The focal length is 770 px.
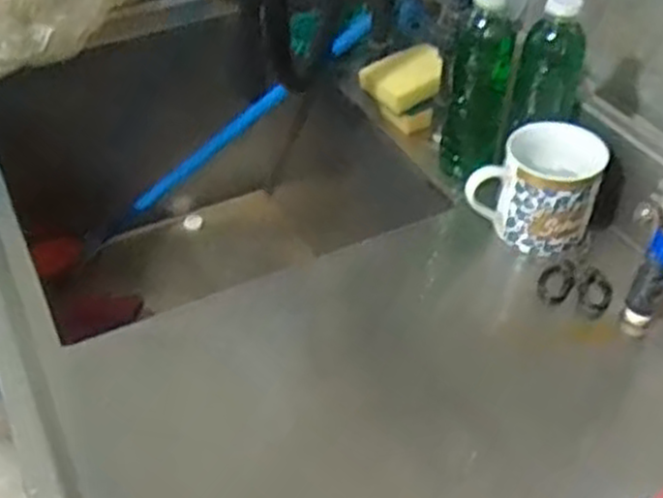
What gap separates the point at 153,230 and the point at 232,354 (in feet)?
2.011

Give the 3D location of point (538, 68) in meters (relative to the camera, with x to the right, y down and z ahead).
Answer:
(0.193, -0.169, 0.736)

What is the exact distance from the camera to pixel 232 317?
73.9cm

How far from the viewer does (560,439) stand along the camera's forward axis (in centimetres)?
72.1

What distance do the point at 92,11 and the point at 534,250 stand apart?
0.668 m

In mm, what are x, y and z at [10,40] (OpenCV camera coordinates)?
(-414, -269, 978)

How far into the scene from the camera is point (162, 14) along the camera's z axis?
1175 millimetres

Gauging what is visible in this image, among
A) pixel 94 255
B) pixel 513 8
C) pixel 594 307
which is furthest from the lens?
pixel 94 255

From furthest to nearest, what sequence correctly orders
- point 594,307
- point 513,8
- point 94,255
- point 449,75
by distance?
point 94,255 > point 513,8 > point 449,75 > point 594,307

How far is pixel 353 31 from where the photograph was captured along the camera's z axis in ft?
3.269

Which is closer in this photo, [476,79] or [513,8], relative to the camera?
[476,79]

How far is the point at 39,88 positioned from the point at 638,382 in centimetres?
83.1

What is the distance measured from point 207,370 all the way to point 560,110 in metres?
0.423

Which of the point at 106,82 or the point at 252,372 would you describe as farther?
the point at 106,82

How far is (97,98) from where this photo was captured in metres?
1.130

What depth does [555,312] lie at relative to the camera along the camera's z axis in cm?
73.3

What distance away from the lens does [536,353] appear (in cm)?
73.4

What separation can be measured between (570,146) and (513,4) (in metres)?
0.358

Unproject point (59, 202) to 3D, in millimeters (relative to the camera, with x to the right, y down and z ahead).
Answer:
(-428, -74, 1194)

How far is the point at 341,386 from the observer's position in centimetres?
73.4

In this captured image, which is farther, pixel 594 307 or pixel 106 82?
pixel 106 82

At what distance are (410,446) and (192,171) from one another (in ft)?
2.145

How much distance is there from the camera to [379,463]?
28.70 inches
